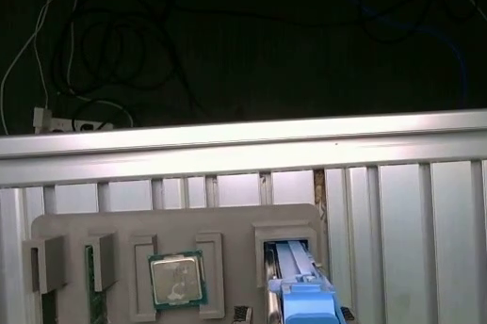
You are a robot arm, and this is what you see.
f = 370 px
- the processor chip width across (cm): 3.6
- est. distance the disk at (304, 322) to the processor chip at (178, 280) (cm): 15.7
- camera range to the disk (cm): 11.8
- true distance the green memory stick at (95, 315) to the grey fixture plate at (74, 228) (cm): 6.2
